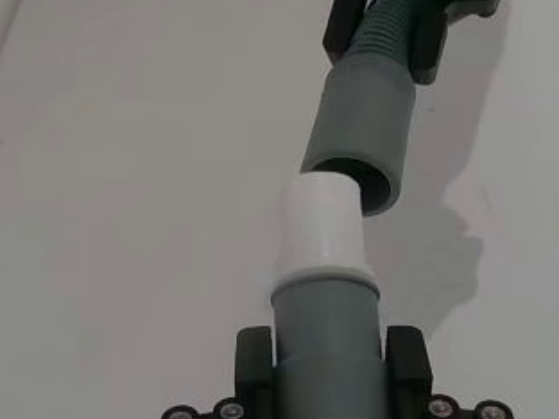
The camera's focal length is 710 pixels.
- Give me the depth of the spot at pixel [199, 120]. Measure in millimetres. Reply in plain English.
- The distance between the lens and the spot at pixel [199, 120] is 481 mm.
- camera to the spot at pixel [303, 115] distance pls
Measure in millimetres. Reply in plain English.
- Relative to the camera, the spot at pixel [303, 115] sits at a depth of 441 mm.
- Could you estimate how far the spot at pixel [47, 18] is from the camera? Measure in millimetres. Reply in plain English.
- The distance from the camera to the spot at pixel [47, 18] is 652 mm.
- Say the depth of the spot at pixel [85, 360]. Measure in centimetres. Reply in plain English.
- From the lens, the spot at pixel [85, 360] is about 39.3 cm away.
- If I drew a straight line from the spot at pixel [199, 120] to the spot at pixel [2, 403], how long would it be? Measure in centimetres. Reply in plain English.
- The direct distance between the spot at pixel [199, 120] and the spot at pixel [2, 403] works out to 21.6 cm.
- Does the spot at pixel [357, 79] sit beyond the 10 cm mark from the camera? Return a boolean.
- True
